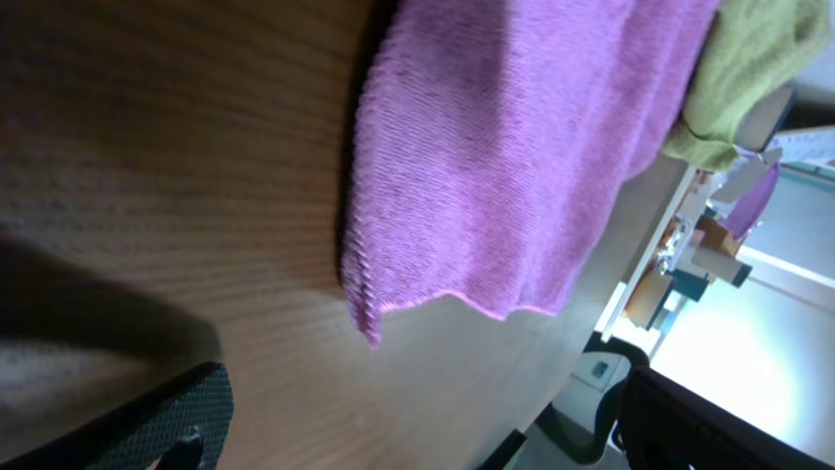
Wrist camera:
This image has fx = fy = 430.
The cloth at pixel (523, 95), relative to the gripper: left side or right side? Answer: right
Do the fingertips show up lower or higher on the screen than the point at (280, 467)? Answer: higher
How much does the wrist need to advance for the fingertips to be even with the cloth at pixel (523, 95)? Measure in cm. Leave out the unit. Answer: 6.8
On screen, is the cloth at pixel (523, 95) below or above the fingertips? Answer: above
